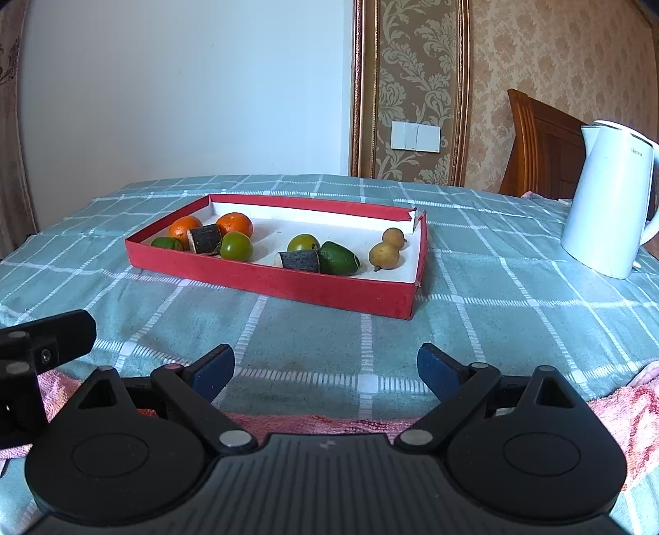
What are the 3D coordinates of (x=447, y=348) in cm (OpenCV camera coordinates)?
(8.9, 5.5, 21.2)

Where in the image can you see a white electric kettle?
[608, 198]

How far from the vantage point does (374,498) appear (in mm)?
40

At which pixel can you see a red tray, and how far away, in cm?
[288,284], 24.9 cm

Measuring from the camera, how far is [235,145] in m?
0.86

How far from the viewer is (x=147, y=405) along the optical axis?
0.08 m

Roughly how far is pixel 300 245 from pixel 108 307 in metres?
0.20

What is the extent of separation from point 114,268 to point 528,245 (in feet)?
1.85

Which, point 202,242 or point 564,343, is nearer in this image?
point 564,343

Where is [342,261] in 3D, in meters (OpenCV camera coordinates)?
(0.014, -0.012, 0.285)

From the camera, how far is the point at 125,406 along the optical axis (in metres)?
0.06

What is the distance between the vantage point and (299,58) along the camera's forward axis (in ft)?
2.50

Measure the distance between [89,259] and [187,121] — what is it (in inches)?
26.10

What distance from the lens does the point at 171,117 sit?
2.559 feet

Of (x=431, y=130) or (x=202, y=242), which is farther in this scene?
(x=431, y=130)

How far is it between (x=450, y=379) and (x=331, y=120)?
93.4 cm

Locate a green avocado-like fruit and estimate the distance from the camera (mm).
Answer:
(339,258), 285 mm

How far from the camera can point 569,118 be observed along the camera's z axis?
0.91 meters

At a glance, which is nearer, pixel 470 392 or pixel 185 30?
pixel 470 392

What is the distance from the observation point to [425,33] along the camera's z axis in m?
0.69

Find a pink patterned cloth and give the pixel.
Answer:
(618, 408)
